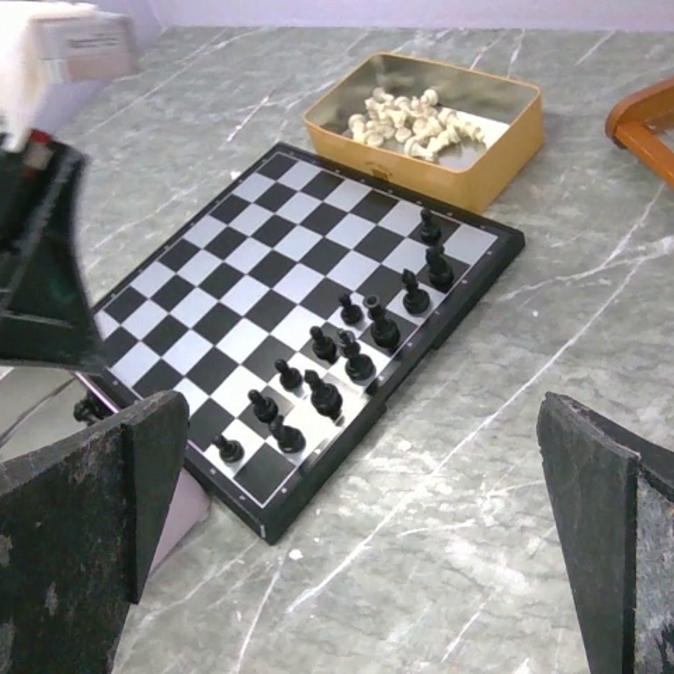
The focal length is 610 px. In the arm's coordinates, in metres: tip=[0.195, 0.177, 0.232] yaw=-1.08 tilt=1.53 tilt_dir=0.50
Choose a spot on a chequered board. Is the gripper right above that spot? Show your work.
Chequered board: at (242, 268)
Spot straight below the gripper: (478, 620)
Offset right in the picture ≈ -0.168 m
Offset up in the picture ≈ 0.276 m
Picture right, in the arm's axes = (cos(yaw), sin(yaw)) = (cos(-1.08), sin(-1.08)) = (0.471, -0.882)
Picture up, in the arm's axes = (-sin(yaw), cos(yaw)) = (0.882, 0.471)
Move = offset right · picture right + offset up · picture up = -0.168 · (0.471, -0.882) + 0.276 · (0.882, 0.471) = (0.164, 0.278) m
New position = tip + move = (0.195, 0.177) + (0.164, 0.278) = (0.359, 0.455) m
Length of the move = √(0.164² + 0.278²) = 0.323 m
Lined up (within 0.02 m)? 0.323 ≥ 0.02, so no
